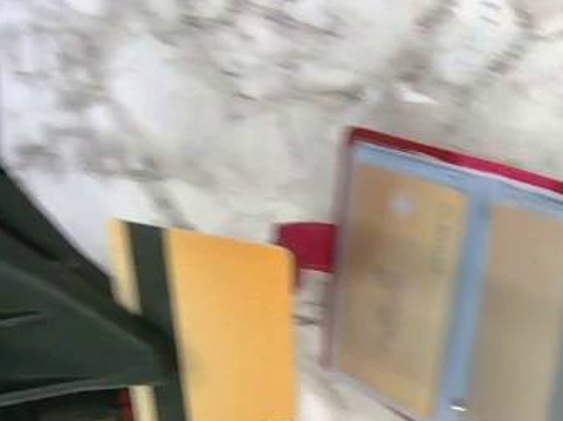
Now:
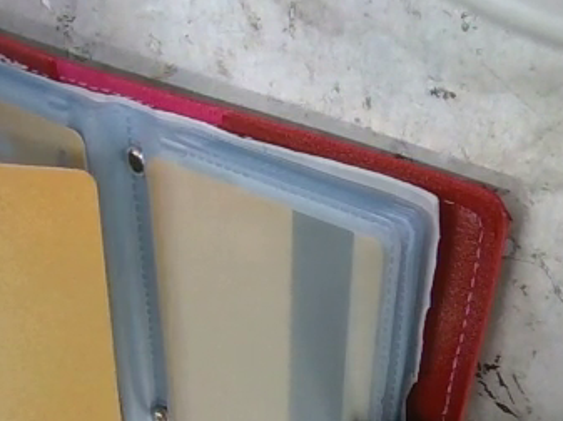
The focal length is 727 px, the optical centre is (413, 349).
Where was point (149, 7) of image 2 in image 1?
[512, 124]
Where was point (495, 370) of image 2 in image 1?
out of view
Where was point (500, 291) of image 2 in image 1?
out of view
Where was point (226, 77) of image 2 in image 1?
[554, 168]
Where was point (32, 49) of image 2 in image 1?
[425, 145]
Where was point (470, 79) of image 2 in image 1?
out of view
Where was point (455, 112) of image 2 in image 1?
out of view
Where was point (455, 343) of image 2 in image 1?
out of view
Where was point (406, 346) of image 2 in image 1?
out of view
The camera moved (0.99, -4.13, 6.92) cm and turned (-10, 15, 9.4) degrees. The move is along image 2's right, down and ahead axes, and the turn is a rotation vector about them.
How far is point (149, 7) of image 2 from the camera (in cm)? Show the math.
In image 1: (512, 124)
Lens distortion: small
With the camera's turn undone = (512, 124) rotated by (10, -15, -9.4) degrees = (269, -25)
Shift in x = 269 − 149 = 120 px
Pixels from centre = 269 − 413 = -144 px
Depth = (focal length × move right − pixels from centre × move ahead) ÷ shift = (727 × 0.99 − (-144) × 6.92) ÷ 120 = (719.73 − (-996.48)) ÷ 120 = 1716.21 ÷ 120 = 14.3 cm
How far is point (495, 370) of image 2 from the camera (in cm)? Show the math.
In image 1: out of view, so can't triangulate
Depth by eye ≈ 14.0 cm
